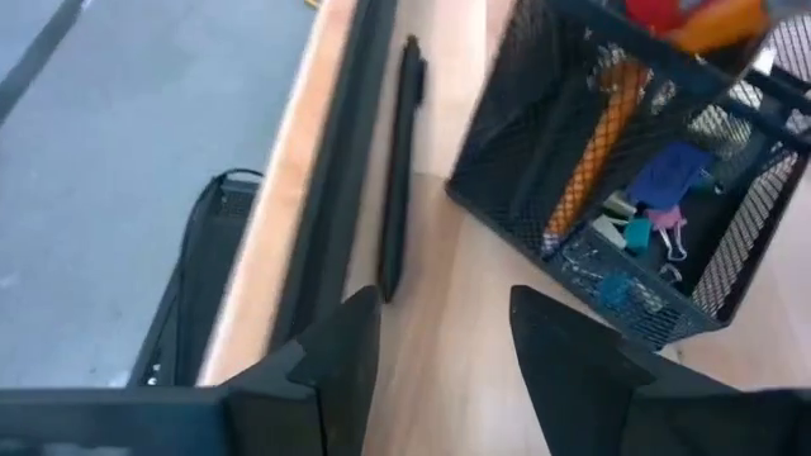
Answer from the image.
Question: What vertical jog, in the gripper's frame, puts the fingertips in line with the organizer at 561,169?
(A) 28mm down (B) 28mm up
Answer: B

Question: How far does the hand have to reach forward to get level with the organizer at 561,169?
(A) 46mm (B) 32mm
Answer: A

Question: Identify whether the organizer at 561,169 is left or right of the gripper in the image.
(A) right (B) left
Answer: A

